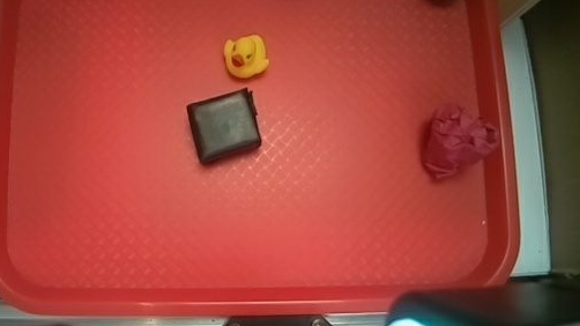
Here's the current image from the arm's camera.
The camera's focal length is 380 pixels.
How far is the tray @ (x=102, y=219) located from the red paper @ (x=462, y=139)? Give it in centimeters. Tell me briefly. Roughly 26.8 cm.
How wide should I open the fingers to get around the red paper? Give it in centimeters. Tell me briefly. I'd say 4.9 cm.
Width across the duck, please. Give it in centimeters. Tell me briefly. About 3.1 cm.
